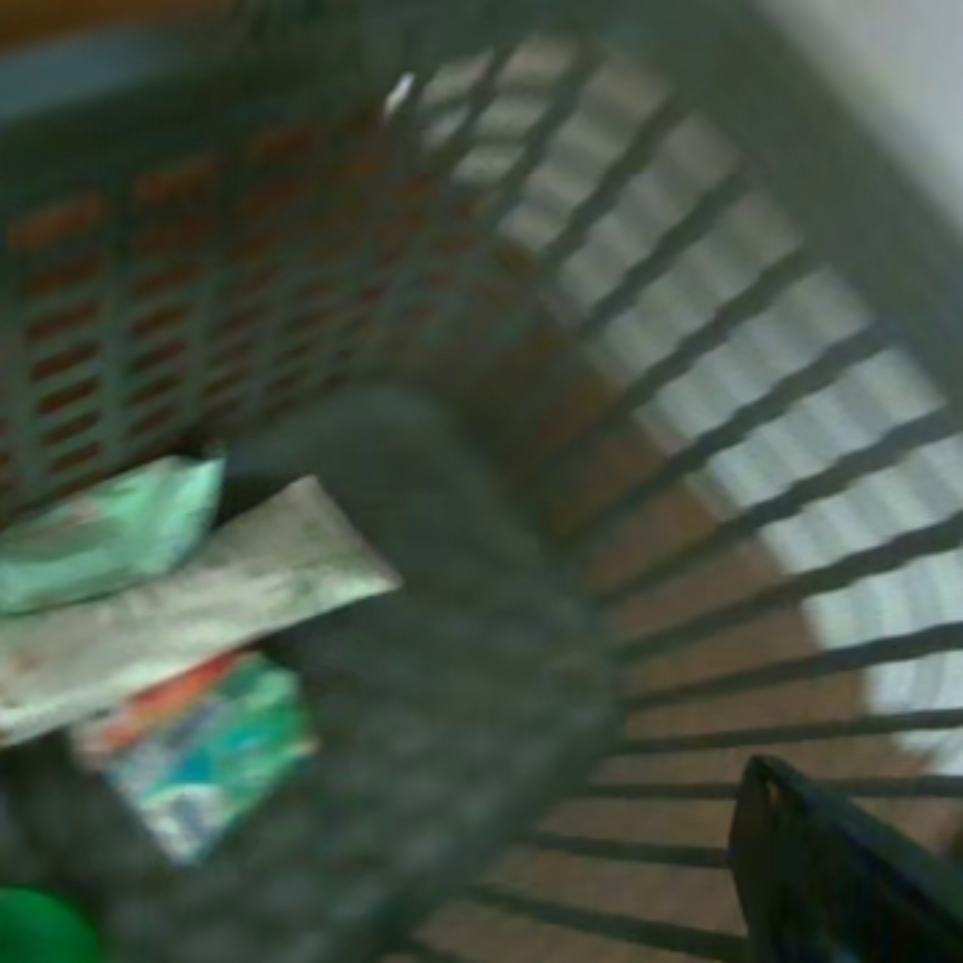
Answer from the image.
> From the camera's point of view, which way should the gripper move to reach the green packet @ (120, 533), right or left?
Left.
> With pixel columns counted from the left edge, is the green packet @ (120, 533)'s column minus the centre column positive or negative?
Negative.
